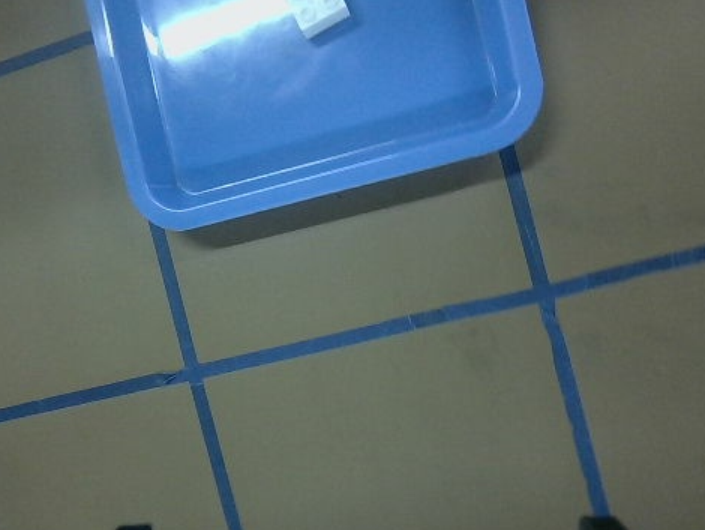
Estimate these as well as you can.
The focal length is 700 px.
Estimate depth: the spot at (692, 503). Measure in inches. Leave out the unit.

17.1

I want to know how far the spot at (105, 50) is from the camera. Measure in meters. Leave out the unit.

0.450

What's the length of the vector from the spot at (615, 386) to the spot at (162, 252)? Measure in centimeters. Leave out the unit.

30.7

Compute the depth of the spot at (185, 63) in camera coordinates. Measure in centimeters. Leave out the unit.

47.1

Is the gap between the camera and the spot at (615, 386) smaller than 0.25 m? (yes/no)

No

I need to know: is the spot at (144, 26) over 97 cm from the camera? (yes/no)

No

